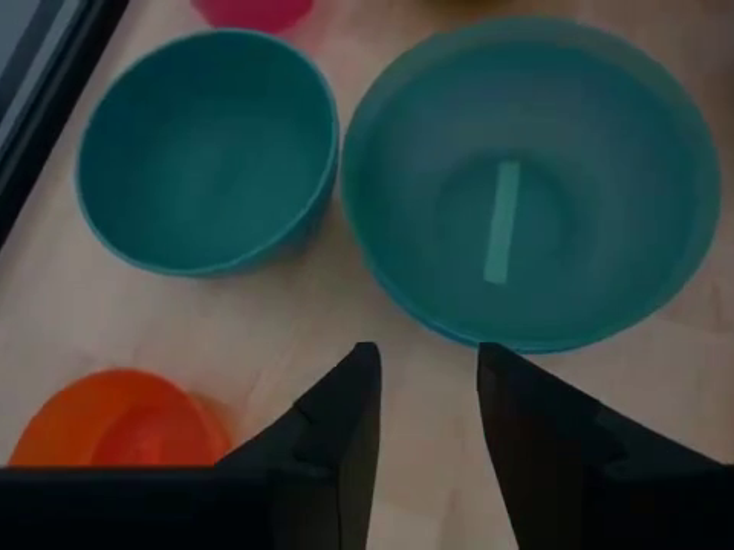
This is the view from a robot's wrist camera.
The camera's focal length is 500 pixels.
- Determine whether the spot at (621, 214) is positioned farther from the camera than the spot at (511, 466).
- yes
- What distance separates the spot at (447, 361) from the spot at (418, 164)? Say it as you would aloud.
- twelve centimetres
- For this image, determine the depth of the spot at (158, 382). Say it as you would aloud.
- twenty-seven centimetres
- How distant is the spot at (121, 433) from the spot at (621, 214)? Say it as you would aloud.
- thirty-two centimetres
- Please tell me the depth of the spot at (418, 164) as seen from the camera. Say it as you would aloud.
- twenty-nine centimetres
- From the camera, how far is the spot at (447, 361)? Say it as you would aloud.
- twenty-nine centimetres
